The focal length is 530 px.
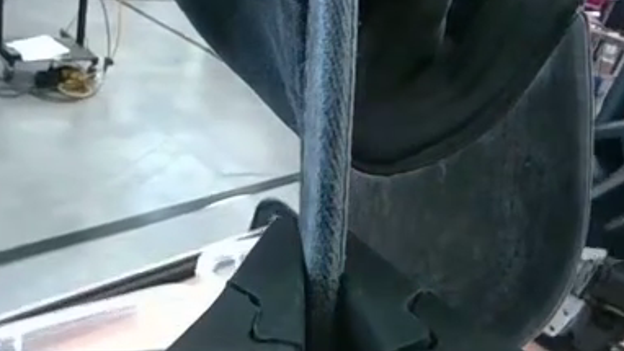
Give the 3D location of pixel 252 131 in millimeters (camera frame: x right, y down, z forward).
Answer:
(-370, -271, 3208)

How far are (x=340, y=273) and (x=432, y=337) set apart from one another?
0.068 ft

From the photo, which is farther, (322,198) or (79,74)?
(79,74)

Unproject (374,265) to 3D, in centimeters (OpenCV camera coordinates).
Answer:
(1.0, 1.4, 8.5)

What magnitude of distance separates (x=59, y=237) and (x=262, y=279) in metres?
1.933

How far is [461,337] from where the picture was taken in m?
0.065

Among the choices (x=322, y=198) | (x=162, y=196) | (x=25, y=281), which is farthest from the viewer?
(x=162, y=196)

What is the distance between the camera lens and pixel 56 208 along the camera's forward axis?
1916 mm

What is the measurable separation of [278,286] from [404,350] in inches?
0.82

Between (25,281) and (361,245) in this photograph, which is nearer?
(361,245)

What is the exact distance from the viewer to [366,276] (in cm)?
8.1

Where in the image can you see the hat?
[427, 51]

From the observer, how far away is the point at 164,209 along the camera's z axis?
2.164m

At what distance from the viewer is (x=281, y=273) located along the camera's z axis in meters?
0.080

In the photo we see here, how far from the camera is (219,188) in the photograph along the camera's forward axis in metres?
2.469

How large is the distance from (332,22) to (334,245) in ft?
0.113

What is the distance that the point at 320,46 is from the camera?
3.22 inches

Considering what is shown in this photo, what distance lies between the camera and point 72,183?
2088mm
